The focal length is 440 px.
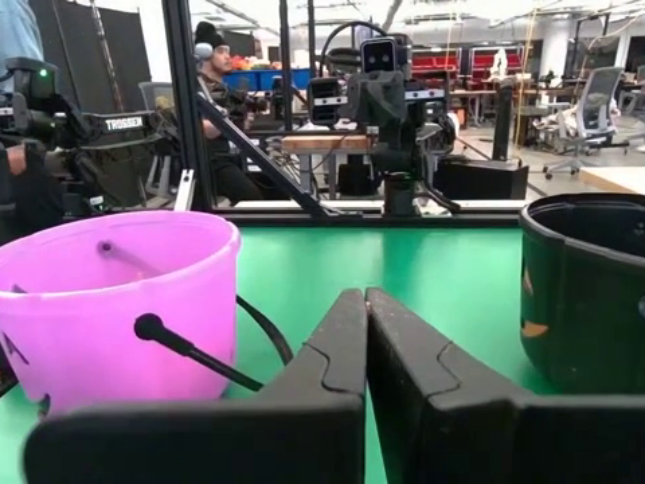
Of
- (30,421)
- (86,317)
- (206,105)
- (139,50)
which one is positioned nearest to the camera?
(86,317)

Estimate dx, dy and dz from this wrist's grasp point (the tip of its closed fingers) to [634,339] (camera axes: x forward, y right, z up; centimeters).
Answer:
(16.0, 18.4, -4.2)

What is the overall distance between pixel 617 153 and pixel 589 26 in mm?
1346

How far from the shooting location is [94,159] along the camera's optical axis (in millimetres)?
812

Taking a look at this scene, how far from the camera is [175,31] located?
2.275 feet

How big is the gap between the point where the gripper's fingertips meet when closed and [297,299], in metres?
0.405

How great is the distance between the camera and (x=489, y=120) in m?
5.050

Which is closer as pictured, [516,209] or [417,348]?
[417,348]

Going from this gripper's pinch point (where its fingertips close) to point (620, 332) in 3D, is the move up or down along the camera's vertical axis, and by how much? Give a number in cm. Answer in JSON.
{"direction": "down", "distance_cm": 3.9}

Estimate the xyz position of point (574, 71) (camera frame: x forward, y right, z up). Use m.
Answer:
(4.554, 2.641, 1.783)

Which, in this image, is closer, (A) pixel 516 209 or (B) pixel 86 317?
(B) pixel 86 317

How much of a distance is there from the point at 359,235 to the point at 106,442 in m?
0.688

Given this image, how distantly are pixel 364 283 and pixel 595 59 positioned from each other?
5.158 m

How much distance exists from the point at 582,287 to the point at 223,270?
23.3 cm

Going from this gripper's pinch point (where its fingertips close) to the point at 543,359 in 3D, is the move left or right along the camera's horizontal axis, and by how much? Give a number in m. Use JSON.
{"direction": "right", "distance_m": 0.160}

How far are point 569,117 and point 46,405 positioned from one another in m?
5.111

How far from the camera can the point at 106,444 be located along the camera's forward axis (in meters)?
0.034

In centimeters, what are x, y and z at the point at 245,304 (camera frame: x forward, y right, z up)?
(44.1, -7.8, -6.3)

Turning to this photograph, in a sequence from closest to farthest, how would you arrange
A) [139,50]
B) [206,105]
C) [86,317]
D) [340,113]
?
1. [86,317]
2. [340,113]
3. [206,105]
4. [139,50]

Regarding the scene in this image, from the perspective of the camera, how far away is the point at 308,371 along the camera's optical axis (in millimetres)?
66

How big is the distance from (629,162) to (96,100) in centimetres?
498.6

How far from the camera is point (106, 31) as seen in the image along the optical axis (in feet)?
11.723

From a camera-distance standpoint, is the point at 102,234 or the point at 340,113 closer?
the point at 102,234

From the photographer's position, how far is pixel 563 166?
14.556ft

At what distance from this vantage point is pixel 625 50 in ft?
14.291

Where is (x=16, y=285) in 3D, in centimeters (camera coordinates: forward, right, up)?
(30.8, -22.0, -3.1)

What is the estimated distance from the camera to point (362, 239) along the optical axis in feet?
2.283
